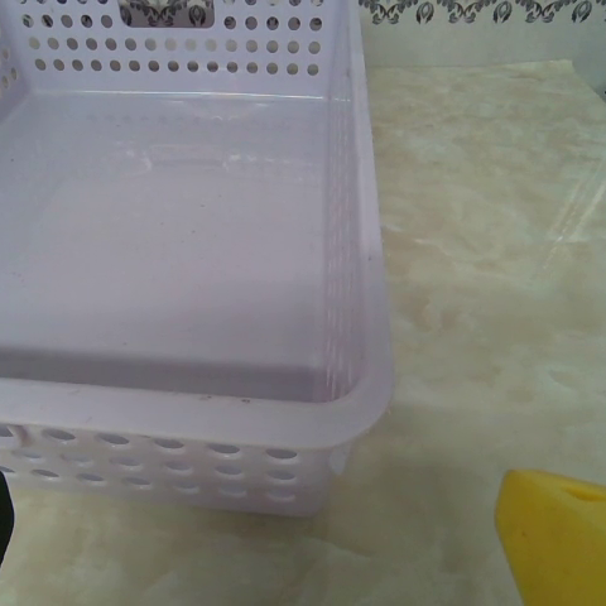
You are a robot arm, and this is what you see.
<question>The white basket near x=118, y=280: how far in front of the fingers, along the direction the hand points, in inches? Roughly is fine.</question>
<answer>6</answer>
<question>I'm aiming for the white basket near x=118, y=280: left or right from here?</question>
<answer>left</answer>
